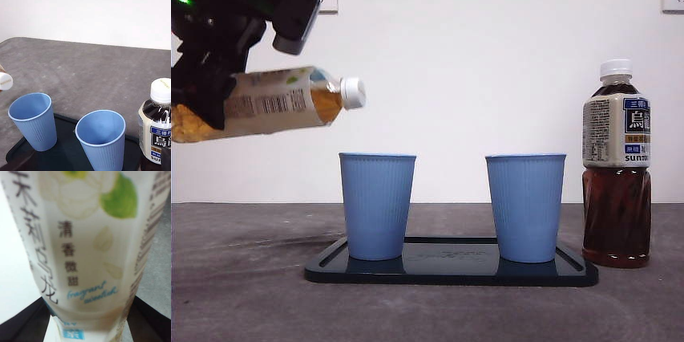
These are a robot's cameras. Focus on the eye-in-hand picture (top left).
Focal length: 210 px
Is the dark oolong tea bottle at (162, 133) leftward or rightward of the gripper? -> Right.
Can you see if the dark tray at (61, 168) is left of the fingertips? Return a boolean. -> True
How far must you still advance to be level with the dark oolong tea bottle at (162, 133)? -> 122 millimetres.
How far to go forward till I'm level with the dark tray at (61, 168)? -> 238 millimetres.
